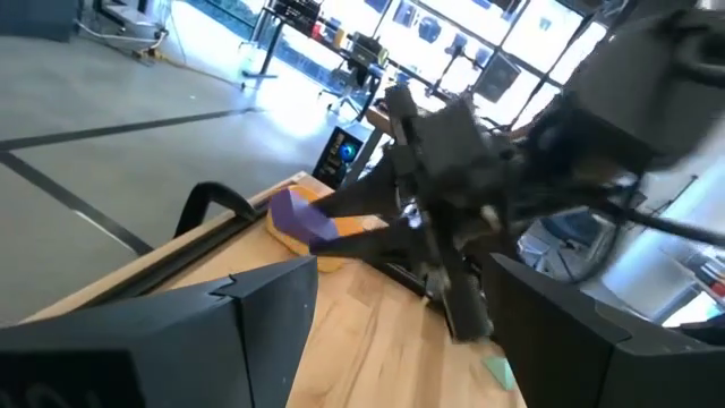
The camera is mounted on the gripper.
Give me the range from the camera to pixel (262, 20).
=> around 4.39 m
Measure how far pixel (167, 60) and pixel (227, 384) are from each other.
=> around 4.12 m
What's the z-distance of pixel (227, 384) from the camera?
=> around 0.05 m
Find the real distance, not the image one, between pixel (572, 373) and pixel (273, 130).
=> around 3.45 m
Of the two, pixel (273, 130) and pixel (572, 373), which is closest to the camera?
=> pixel (572, 373)
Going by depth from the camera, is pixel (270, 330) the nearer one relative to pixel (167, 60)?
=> yes
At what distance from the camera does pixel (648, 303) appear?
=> around 3.66 m
